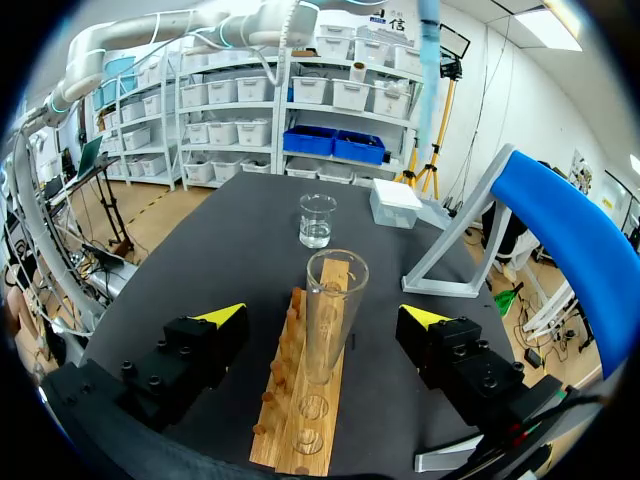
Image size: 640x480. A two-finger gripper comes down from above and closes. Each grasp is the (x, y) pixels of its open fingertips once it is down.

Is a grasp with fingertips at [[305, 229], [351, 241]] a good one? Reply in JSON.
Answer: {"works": false, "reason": "finger_hits_object"}

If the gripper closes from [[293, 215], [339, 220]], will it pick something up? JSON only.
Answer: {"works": true}

